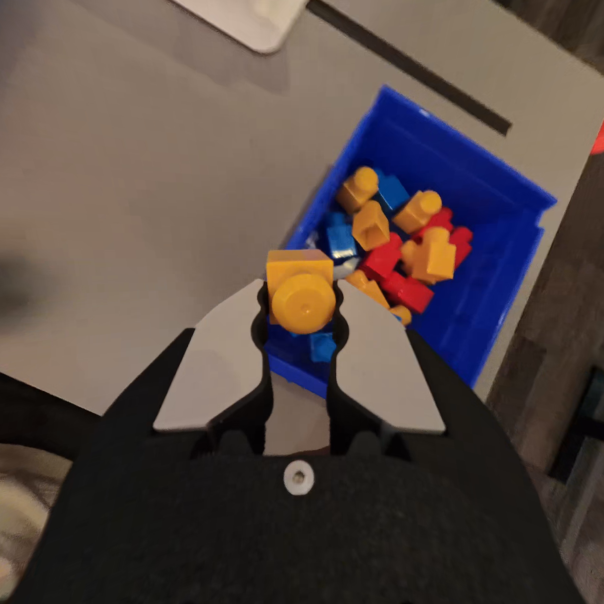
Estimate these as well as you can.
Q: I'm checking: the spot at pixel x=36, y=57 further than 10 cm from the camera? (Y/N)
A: Y.
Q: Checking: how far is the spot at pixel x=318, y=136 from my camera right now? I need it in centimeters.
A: About 33.7 cm.
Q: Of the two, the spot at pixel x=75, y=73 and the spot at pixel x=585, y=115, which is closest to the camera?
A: The spot at pixel x=75, y=73.
